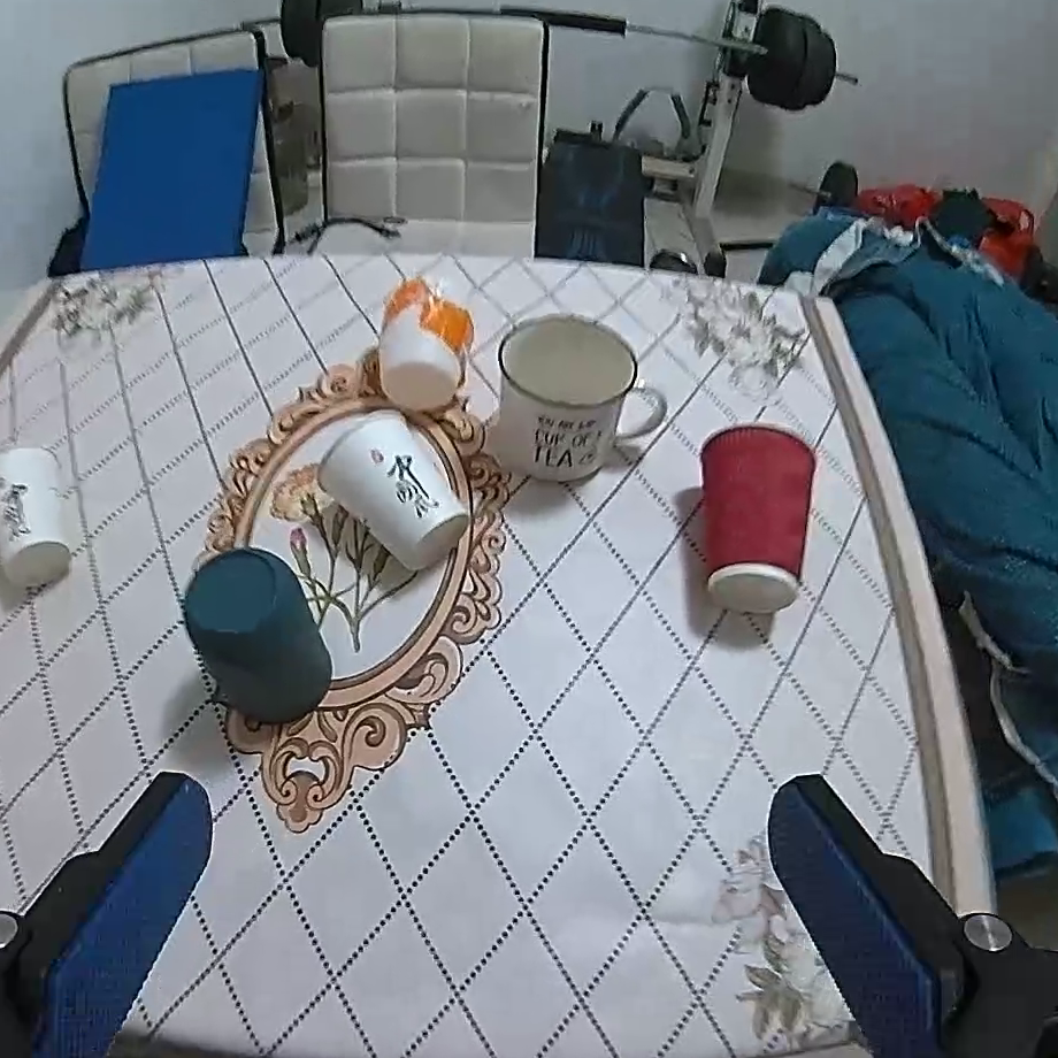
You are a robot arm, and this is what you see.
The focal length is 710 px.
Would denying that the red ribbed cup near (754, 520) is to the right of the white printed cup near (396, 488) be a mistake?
yes
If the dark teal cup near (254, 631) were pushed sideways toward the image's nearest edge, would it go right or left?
left
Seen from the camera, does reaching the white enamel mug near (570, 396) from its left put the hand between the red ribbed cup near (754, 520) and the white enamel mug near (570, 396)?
no
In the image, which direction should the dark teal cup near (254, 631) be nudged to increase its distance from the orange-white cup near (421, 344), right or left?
left
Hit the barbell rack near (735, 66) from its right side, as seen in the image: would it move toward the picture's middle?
yes
